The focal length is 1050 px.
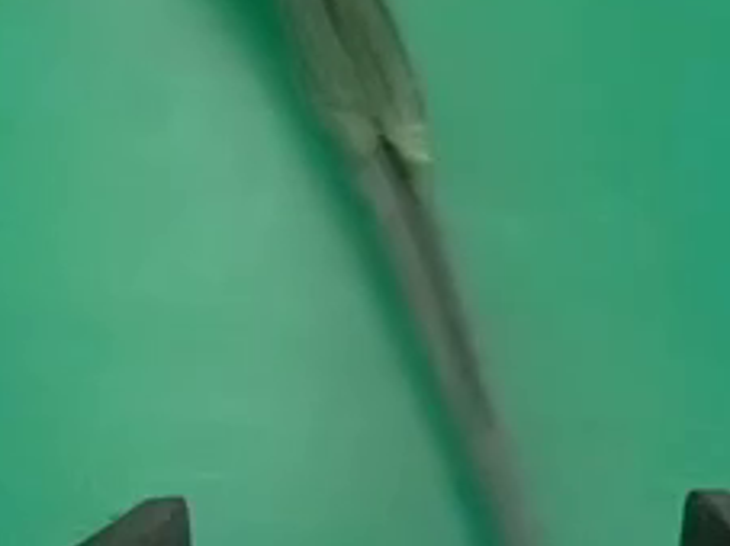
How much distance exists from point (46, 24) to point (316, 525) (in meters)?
0.09

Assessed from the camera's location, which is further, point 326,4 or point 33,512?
point 326,4

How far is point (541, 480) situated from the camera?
0.492 feet

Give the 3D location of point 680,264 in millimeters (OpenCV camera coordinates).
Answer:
(49, -1, 165)

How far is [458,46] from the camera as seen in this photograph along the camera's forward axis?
178 mm

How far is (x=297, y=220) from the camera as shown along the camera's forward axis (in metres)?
0.16

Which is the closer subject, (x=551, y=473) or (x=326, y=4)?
(x=551, y=473)

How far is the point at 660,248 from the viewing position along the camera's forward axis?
166 millimetres

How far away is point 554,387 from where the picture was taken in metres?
0.16

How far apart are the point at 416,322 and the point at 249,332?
25 mm

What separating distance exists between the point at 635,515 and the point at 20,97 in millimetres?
115

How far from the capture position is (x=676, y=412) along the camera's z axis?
0.509ft

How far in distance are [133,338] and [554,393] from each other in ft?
0.21

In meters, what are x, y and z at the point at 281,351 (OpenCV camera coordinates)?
(-0.013, 0.012, 0.155)

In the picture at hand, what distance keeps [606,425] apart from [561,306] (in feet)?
0.06

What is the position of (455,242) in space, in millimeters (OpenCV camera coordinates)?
(14, -4, 163)

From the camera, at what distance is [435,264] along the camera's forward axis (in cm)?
16.2

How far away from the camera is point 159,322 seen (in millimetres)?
156

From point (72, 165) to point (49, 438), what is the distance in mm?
44

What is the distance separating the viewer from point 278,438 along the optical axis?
150mm

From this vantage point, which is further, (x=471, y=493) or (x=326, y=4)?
(x=326, y=4)
